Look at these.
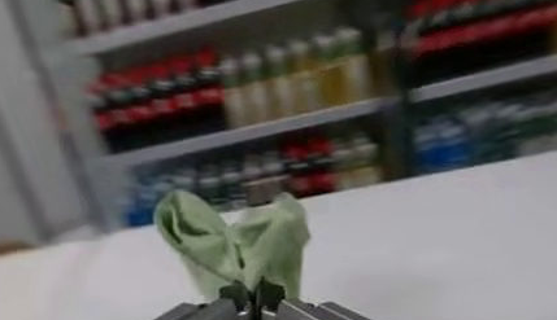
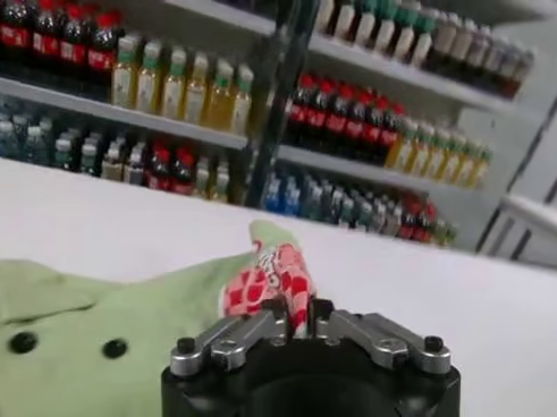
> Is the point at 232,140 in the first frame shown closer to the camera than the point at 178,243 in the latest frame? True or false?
false
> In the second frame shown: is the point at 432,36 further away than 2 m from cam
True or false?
false
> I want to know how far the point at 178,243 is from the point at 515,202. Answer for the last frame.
about 1.31 m
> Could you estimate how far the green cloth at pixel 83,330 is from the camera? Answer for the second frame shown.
about 0.29 m
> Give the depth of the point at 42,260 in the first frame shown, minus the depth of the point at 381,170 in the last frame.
-0.75 m
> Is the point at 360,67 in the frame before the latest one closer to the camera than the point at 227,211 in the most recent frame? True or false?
false
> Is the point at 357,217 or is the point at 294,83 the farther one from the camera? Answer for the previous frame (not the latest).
the point at 294,83
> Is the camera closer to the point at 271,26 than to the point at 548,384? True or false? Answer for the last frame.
false
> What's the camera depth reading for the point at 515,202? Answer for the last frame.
about 1.32 m
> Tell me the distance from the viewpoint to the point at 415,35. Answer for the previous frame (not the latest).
about 1.30 m
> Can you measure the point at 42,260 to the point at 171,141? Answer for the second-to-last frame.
about 0.71 m
